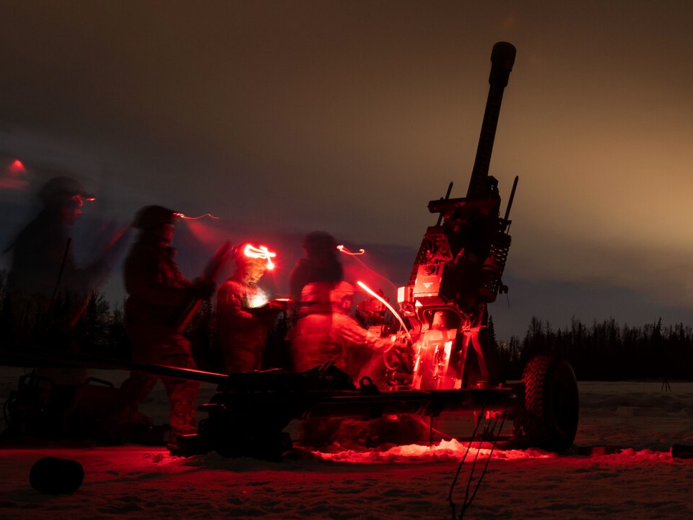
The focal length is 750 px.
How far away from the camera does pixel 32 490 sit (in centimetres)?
621

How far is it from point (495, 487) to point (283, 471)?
2.17 metres

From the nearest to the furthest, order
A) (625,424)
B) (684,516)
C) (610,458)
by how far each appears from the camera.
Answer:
(684,516) < (610,458) < (625,424)

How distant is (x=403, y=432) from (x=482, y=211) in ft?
11.9

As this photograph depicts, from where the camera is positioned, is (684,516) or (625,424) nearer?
(684,516)

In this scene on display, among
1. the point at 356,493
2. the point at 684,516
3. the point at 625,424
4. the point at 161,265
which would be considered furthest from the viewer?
the point at 625,424

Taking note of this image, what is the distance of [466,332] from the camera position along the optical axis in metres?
11.0

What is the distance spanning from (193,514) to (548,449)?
5.87 metres

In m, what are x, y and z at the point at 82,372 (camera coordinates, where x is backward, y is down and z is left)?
(-11.88, 1.78, 4.17)

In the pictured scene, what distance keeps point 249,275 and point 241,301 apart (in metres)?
0.45

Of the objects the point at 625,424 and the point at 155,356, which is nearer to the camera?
the point at 155,356

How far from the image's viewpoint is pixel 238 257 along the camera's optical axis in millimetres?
11179

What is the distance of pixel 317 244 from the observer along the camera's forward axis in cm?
1191

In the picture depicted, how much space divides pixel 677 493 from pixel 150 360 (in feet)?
22.1

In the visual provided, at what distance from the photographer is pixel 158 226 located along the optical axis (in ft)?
34.6

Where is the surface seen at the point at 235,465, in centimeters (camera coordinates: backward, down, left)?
(-760, 208, 112)

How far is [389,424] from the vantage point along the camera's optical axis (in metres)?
10.6

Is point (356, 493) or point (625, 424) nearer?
point (356, 493)

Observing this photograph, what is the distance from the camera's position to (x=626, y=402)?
21.8 meters

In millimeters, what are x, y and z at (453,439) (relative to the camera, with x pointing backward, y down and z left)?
(-10219, 2437, -1452)

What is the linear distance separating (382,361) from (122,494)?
576cm

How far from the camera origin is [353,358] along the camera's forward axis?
36.7 feet

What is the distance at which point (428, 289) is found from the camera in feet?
36.4
